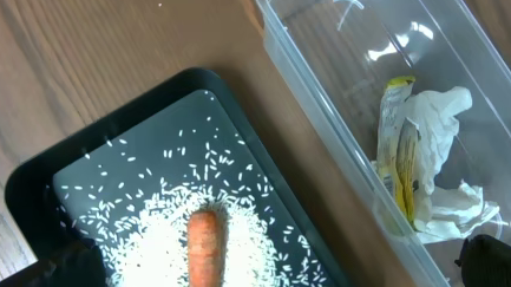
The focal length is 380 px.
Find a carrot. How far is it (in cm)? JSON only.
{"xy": [204, 255], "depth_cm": 31.1}
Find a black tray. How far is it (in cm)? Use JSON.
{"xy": [34, 197], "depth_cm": 31.4}
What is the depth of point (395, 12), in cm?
35.1
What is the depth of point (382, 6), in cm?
36.4
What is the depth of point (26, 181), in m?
0.302
